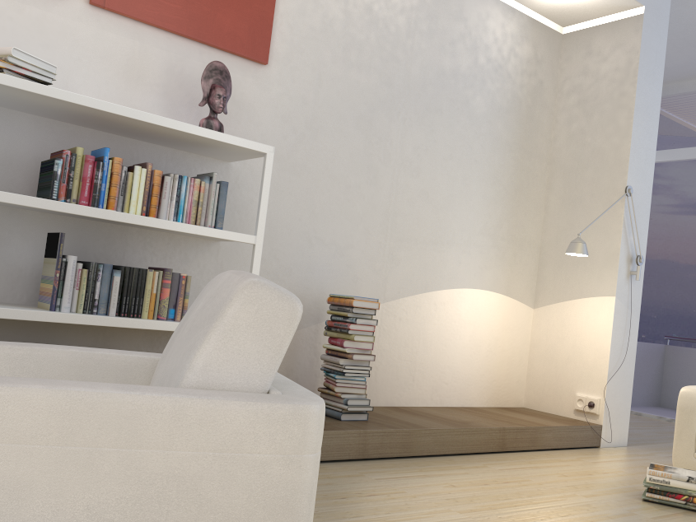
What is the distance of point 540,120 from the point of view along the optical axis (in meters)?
5.76

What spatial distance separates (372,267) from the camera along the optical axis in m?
4.74

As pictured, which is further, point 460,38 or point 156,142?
point 460,38

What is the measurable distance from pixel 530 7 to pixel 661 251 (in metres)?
6.77

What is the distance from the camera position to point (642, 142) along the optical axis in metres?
5.38

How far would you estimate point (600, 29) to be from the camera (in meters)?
5.63

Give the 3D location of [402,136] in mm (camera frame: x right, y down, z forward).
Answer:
(363, -830, 4869)

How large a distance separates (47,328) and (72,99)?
112cm

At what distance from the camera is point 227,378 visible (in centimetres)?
167

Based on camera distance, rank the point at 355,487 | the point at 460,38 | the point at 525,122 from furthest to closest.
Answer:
the point at 525,122 → the point at 460,38 → the point at 355,487

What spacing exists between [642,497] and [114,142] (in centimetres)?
319

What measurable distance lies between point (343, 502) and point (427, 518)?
0.35m

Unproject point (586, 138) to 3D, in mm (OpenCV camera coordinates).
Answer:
(1831, -940, 5594)

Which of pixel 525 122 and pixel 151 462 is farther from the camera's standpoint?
pixel 525 122

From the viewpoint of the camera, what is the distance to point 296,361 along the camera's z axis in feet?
14.4

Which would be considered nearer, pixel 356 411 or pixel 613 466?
pixel 356 411

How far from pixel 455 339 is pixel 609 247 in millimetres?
1324

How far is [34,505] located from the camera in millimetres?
1410

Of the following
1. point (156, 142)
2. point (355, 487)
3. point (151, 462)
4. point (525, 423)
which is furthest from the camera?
point (525, 423)

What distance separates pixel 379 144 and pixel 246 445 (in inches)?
135

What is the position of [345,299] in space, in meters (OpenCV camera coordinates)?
(-0.01, 0.22, 4.14)

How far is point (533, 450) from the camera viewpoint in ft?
15.5

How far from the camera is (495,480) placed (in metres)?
3.70
